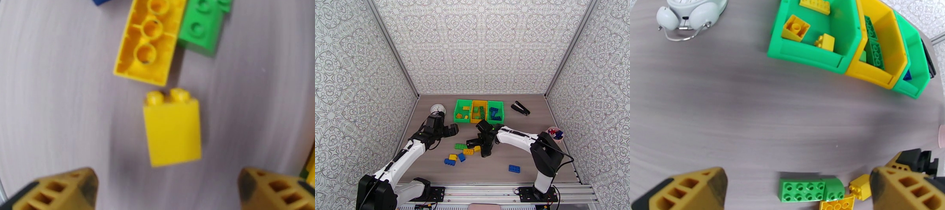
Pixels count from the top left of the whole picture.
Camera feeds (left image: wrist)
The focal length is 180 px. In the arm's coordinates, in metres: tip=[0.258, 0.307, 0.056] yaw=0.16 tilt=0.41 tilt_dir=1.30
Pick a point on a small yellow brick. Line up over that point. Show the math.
Small yellow brick: pixel (172, 131)
Going straight down, the gripper lands at: (169, 167)
Error right in the picture ~ 0.002 m
Error up in the picture ~ 0.024 m
Picture right, in the arm's axes = (cos(yaw), sin(yaw)) = (cos(0.16), sin(0.16)) = (0.987, 0.159)
Picture up, in the arm's axes = (-sin(yaw), cos(yaw)) = (-0.159, 0.987)
Move = error right * picture right + error up * picture up = 0.002 * (0.987, 0.159) + 0.024 * (-0.159, 0.987) = (-0.002, 0.024) m
New position = tip + move = (0.258, 0.307) + (-0.002, 0.024) = (0.256, 0.331) m
Distance to move = sqrt((-0.002)**2 + 0.024**2) = 0.024 m
Lined up to begin with (within 0.02 m)? 0.024 >= 0.02, so no
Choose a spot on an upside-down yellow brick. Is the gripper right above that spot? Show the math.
Upside-down yellow brick: pixel (151, 32)
Going straight down, the gripper lands at: (169, 167)
Error right in the picture ~ -0.008 m
Error up in the picture ~ 0.083 m
Picture right, in the arm's axes = (cos(yaw), sin(yaw)) = (cos(0.16), sin(0.16)) = (0.987, 0.159)
Picture up, in the arm's axes = (-sin(yaw), cos(yaw)) = (-0.159, 0.987)
Move = error right * picture right + error up * picture up = -0.008 * (0.987, 0.159) + 0.083 * (-0.159, 0.987) = (-0.021, 0.081) m
New position = tip + move = (0.258, 0.307) + (-0.021, 0.081) = (0.237, 0.388) m
Distance to move = sqrt((-0.021)**2 + 0.081**2) = 0.084 m
Lined up (within 0.02 m)? 0.084 >= 0.02, so no
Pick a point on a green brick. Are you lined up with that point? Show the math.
Green brick: pixel (210, 2)
Going straight down, the gripper lands at: (169, 167)
Error right in the picture ~ 0.025 m
Error up in the picture ~ 0.100 m
Picture right, in the arm's axes = (cos(yaw), sin(yaw)) = (cos(0.16), sin(0.16)) = (0.987, 0.159)
Picture up, in the arm's axes = (-sin(yaw), cos(yaw)) = (-0.159, 0.987)
Move = error right * picture right + error up * picture up = 0.025 * (0.987, 0.159) + 0.100 * (-0.159, 0.987) = (0.009, 0.103) m
New position = tip + move = (0.258, 0.307) + (0.009, 0.103) = (0.267, 0.410) m
Distance to move = sqrt(0.009**2 + 0.103**2) = 0.103 m
Lined up (within 0.02 m)? 0.103 >= 0.02, so no
